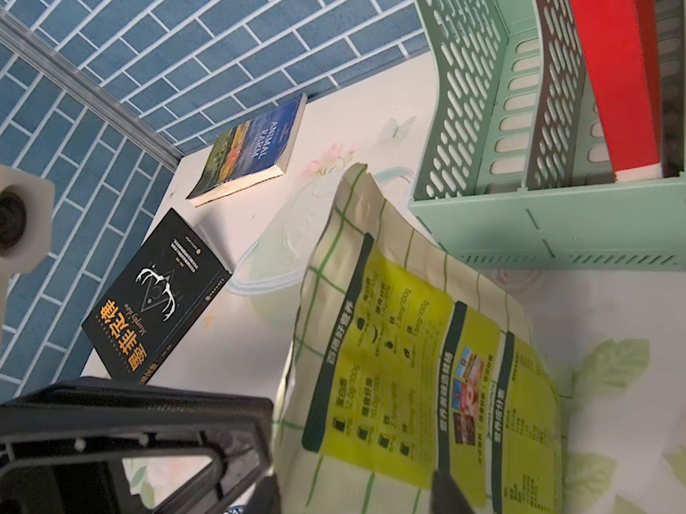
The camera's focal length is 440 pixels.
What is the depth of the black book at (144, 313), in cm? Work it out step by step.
Real size ≈ 21.0 cm
Edges: (105, 365), (201, 239)
Size in pixels = √((201 - 105)² + (365 - 239)²) = 158 px
Depth = focal length × real size / size in pixels = 440 × 21.0 / 158 = 58.5 cm
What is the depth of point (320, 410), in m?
0.149
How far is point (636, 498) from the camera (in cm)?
24.6
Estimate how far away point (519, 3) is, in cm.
45.7
